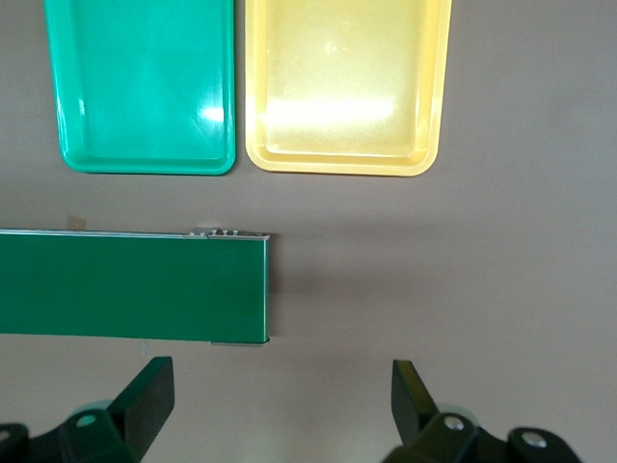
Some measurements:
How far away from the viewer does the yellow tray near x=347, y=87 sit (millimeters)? 525 millimeters.
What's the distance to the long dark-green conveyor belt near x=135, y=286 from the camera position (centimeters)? 51.7 centimeters.
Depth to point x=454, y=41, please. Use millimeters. 508 millimeters.
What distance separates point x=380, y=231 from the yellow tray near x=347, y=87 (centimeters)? 21.2 centimeters.
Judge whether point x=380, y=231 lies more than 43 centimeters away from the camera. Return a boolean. True
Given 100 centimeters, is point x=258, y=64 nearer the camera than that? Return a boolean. True
